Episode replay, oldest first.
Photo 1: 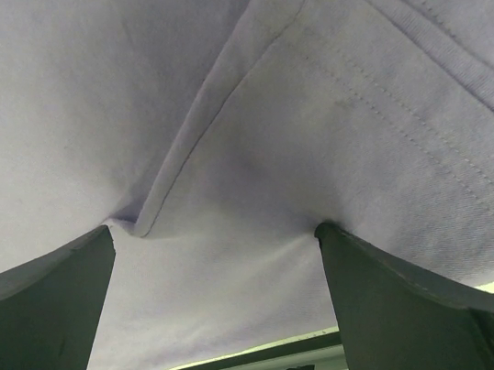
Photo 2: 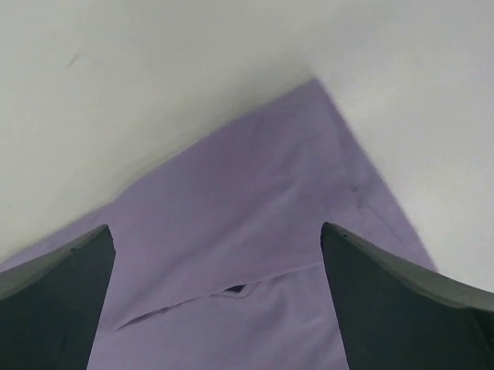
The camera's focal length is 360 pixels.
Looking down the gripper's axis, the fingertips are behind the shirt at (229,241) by 6.7cm.
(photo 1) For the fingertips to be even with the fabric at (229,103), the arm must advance 1.9cm.
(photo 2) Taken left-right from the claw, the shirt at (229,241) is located 0.8cm right.
